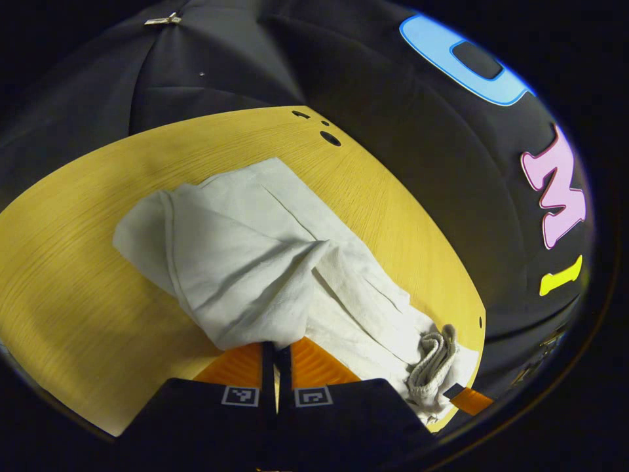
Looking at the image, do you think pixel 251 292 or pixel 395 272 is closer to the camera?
pixel 251 292

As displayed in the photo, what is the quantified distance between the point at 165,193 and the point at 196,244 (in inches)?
2.45

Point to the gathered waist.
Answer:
(435, 360)

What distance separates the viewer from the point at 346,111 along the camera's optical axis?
1.440 feet

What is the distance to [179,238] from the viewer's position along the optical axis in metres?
0.129

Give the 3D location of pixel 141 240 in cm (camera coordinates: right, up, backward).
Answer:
(-12.4, -0.4, -11.4)

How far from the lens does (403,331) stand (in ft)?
0.711

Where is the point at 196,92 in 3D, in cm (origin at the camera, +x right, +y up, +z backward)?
(-25.0, 38.5, -31.8)

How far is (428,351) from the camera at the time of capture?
0.760 feet

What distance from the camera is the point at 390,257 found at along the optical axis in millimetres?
303

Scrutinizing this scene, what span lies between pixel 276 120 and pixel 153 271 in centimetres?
36.4

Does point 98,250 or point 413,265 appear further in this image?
point 413,265

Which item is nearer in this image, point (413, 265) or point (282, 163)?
point (282, 163)

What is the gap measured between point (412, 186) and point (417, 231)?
0.172m

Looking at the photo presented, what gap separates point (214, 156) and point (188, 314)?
0.663 ft

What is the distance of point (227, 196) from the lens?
0.177 m

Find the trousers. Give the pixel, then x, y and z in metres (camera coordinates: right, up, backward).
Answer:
(251,261), at (-0.047, -0.022, -0.150)

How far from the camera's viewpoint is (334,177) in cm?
32.8

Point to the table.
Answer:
(74, 276)

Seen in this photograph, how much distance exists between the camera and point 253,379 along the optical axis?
7.0 centimetres
